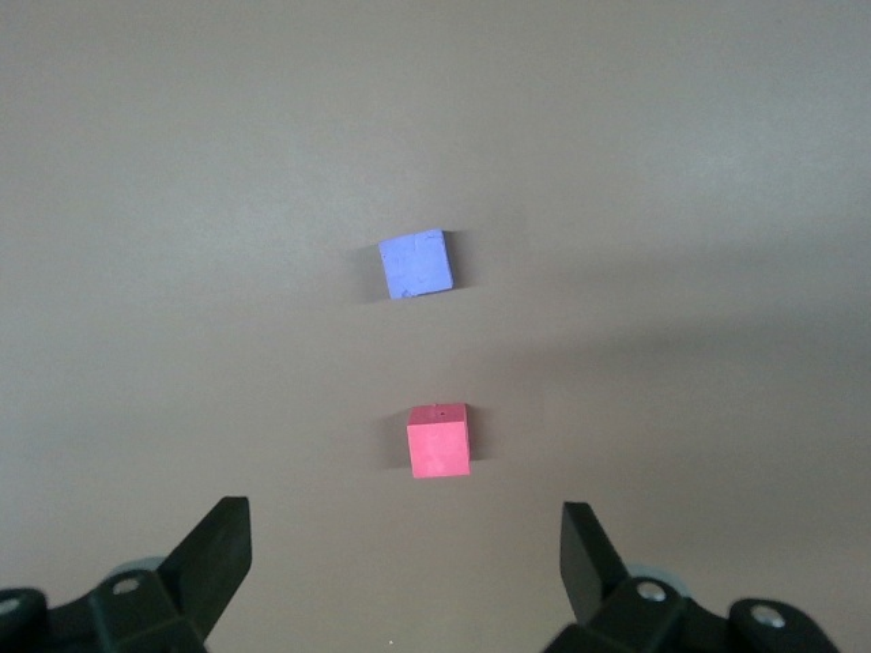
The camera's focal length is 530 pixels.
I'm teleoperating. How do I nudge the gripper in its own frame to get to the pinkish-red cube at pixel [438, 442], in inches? Measured from the fingertips in the tool frame, the pinkish-red cube at pixel [438, 442] lies 0.3 inches right, 3.4 inches down and 14.9 inches forward.
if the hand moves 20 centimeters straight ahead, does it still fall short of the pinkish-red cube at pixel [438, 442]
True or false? True.
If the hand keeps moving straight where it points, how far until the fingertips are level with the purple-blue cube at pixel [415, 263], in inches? 14.2 inches from the fingertips.
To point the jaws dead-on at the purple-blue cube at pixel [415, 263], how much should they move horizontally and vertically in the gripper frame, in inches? Move the gripper 0.5 inches left and 3.9 inches up.
